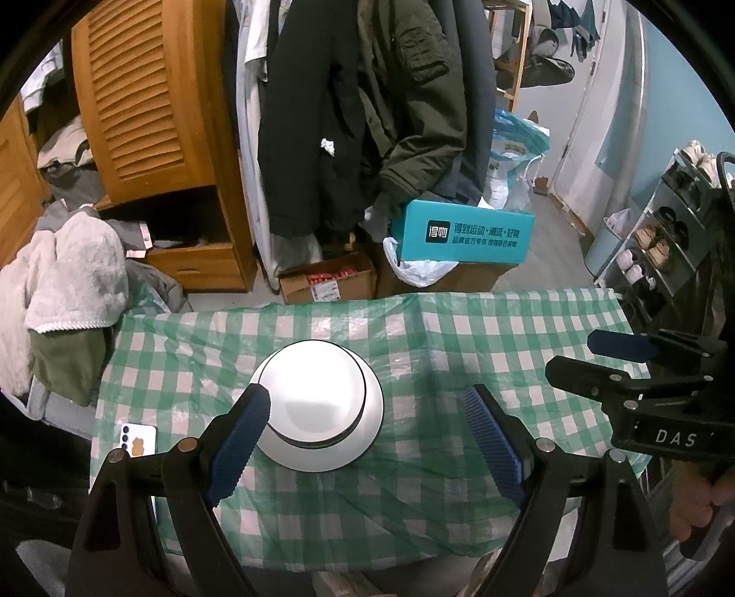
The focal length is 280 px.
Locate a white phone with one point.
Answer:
[138,441]

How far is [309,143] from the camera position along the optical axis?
1.520ft

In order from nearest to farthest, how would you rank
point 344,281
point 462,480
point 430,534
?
point 430,534 < point 462,480 < point 344,281

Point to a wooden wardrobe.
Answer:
(152, 92)

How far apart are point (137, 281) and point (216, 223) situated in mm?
447

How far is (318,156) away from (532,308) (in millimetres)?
512

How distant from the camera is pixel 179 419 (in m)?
0.329

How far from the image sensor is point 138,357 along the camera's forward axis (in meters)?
0.362

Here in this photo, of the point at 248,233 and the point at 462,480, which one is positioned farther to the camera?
the point at 248,233

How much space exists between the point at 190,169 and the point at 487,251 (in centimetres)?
72.9

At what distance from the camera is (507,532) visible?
0.788 ft

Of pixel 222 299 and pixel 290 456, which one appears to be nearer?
pixel 290 456

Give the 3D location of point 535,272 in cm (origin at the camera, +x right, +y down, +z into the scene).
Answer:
(75.1, -16.2, 107.4)

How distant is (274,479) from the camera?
0.987 feet

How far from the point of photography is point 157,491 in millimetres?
54

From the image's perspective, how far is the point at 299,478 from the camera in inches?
12.01

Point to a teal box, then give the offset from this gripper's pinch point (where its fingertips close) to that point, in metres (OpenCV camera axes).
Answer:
[464,232], offset (0.214, -0.200, 0.436)

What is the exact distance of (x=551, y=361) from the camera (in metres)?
0.130

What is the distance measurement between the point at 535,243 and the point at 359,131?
1.138 meters

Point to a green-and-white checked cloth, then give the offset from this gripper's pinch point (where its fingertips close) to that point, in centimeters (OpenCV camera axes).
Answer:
[450, 349], offset (13.0, 2.7, 28.3)

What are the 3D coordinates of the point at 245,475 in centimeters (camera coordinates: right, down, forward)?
(-15.8, 21.9, 30.0)

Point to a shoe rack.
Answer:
(662, 234)
